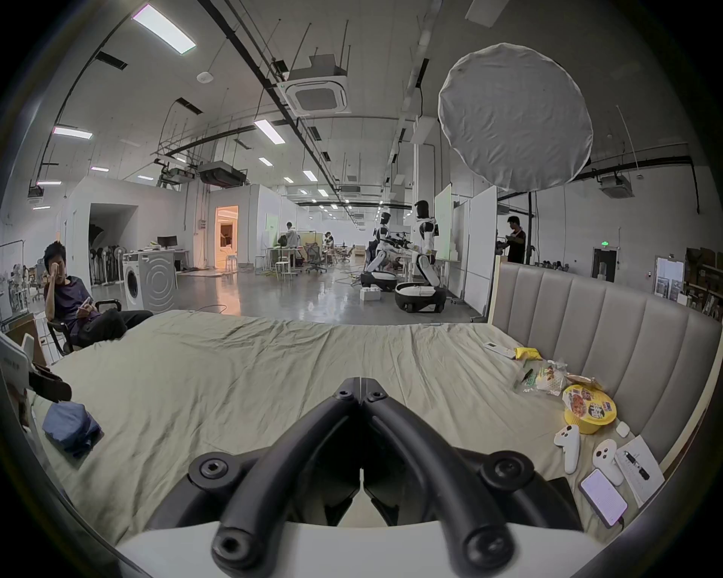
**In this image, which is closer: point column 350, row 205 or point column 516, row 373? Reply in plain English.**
Point column 516, row 373 is the nearer one.

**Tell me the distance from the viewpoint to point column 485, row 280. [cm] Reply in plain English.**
I'd estimate 248 centimeters.

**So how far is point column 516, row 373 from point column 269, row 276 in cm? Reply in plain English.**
approx 564 centimeters

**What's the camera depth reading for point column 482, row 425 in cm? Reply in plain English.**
I'd estimate 37 centimeters.

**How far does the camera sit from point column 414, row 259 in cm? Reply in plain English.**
288 centimeters from the camera.

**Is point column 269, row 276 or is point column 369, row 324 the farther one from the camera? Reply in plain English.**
I'd go with point column 269, row 276.

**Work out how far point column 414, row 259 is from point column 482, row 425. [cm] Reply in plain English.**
Roughly 264 centimeters in a straight line.

